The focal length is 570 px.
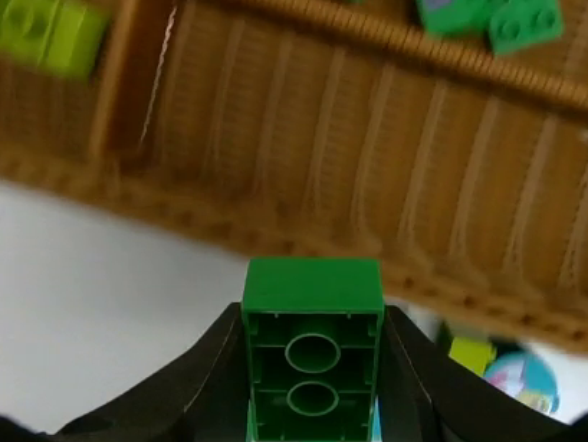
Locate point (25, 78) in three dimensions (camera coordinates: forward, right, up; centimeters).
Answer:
(29.0, -13.4, 7.1)

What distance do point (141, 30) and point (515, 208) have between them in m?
0.19

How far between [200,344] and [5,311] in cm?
25.2

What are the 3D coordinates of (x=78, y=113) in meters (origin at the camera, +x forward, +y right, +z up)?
(0.291, -0.108, 0.054)

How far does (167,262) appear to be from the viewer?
307mm

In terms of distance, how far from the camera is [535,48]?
264 mm

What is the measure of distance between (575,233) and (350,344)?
20.1 cm

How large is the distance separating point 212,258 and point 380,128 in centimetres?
11.1

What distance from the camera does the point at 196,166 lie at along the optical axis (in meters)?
0.29

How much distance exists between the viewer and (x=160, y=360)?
0.32 m

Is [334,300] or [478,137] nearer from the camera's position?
[334,300]

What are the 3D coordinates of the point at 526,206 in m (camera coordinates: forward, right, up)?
(0.278, 0.117, 0.007)

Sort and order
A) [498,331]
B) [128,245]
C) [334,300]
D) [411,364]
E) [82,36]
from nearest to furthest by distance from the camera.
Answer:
[411,364] → [334,300] → [498,331] → [82,36] → [128,245]

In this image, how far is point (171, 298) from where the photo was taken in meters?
0.31

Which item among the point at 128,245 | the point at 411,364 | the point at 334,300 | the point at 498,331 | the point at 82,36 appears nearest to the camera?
the point at 411,364

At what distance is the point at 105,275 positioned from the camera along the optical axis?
31.1 cm

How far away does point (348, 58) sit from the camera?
0.28m

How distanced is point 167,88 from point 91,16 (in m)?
0.05

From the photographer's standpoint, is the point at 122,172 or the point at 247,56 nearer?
the point at 122,172

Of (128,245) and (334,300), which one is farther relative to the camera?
(128,245)

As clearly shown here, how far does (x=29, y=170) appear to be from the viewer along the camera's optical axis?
0.794 feet

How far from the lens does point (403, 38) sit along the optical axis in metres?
0.22

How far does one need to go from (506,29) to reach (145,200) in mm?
175
